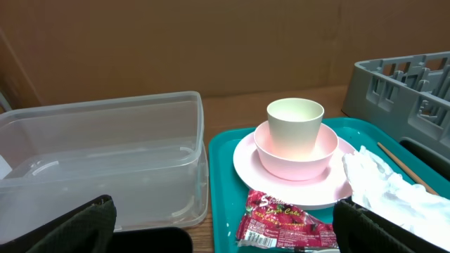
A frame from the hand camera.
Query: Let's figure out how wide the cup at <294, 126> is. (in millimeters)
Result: about 68mm
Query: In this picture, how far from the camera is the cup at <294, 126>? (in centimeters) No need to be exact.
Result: about 29cm
